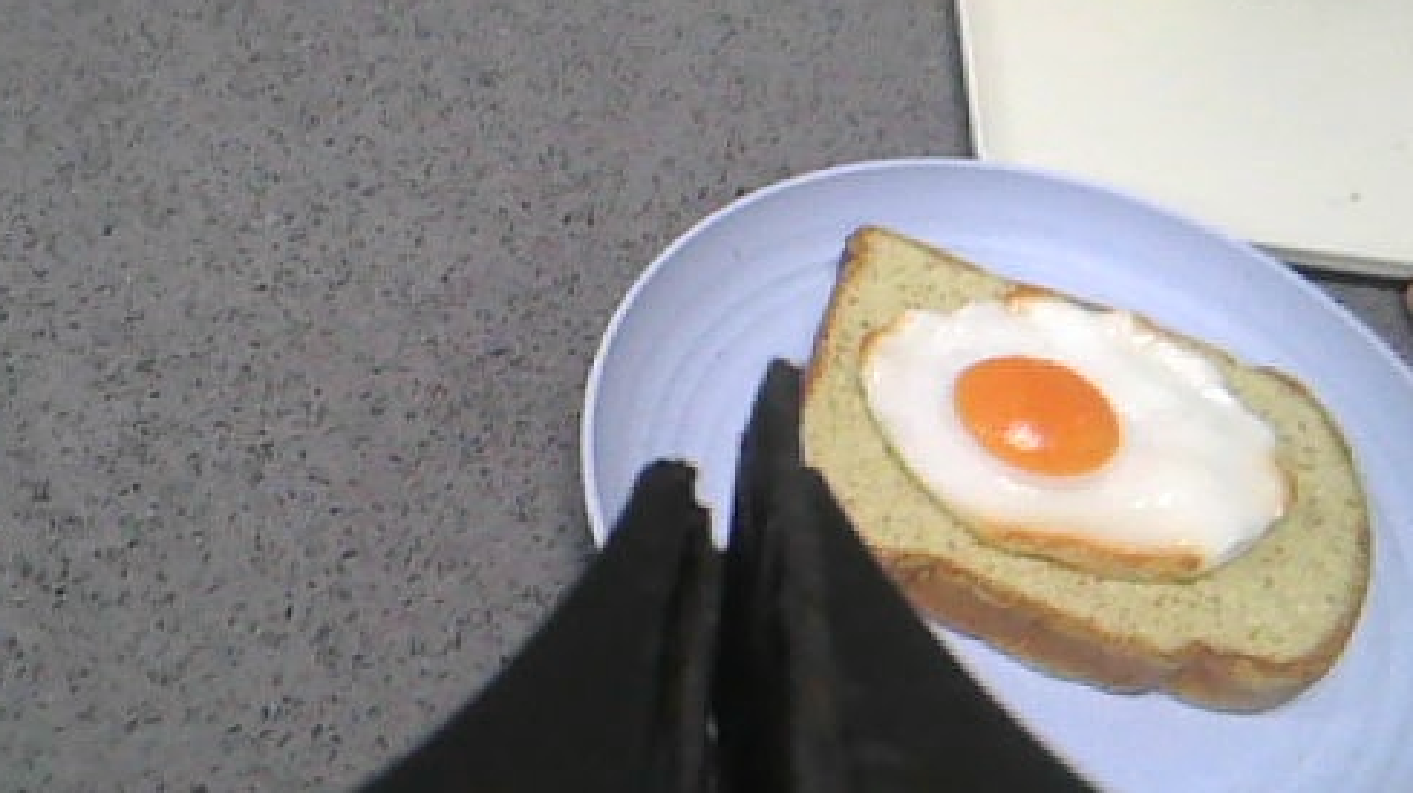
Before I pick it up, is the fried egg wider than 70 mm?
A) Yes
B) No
A
